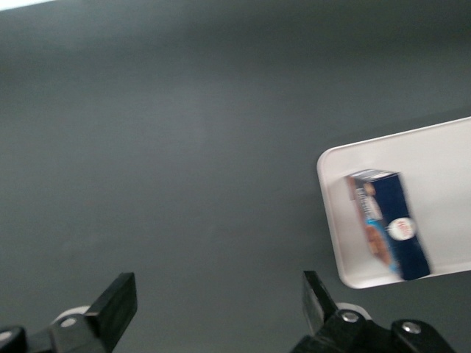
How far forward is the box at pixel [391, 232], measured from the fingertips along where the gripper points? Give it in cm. 13.5
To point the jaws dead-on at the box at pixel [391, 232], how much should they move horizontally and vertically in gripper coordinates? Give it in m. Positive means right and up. [0.177, -0.025]
